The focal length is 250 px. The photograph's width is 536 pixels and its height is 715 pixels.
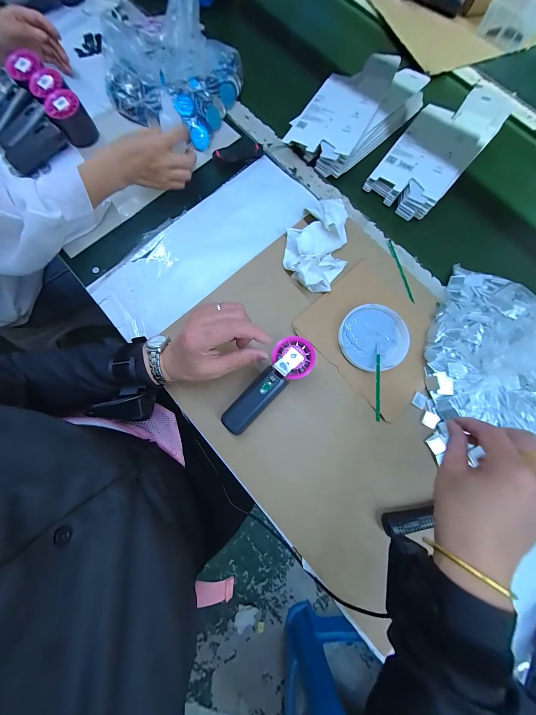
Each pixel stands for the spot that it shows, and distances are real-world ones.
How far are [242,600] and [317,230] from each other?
122.7 centimetres

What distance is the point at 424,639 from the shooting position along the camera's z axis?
0.658 feet

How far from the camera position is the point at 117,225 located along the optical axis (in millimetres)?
436

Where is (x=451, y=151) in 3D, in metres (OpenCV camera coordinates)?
(0.326, -0.365, 0.447)

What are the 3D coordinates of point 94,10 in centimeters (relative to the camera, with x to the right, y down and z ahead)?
(-35.9, -71.7, 51.9)

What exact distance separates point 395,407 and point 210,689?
123.3 centimetres

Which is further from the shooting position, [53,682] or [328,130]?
[328,130]

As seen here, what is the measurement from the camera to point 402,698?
0.602 feet

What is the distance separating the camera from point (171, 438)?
414mm

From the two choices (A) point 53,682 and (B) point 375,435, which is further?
(B) point 375,435

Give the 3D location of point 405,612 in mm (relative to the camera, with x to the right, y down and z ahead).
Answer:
(122, 226, 223)

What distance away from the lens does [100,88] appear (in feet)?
1.545

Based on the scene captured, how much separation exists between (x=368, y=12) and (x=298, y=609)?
5.921 feet

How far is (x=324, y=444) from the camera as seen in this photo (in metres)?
0.370

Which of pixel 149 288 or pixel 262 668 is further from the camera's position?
pixel 262 668

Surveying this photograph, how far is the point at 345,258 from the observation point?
416 millimetres

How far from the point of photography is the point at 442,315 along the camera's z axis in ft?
1.263

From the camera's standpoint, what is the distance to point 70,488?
0.630 feet

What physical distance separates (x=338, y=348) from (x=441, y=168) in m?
0.369

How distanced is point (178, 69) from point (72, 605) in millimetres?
702

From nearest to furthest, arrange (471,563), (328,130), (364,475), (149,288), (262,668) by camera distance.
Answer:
(471,563) → (364,475) → (149,288) → (328,130) → (262,668)

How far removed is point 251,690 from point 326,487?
1.108m

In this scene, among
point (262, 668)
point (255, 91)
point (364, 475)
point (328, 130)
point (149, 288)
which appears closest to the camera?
point (364, 475)
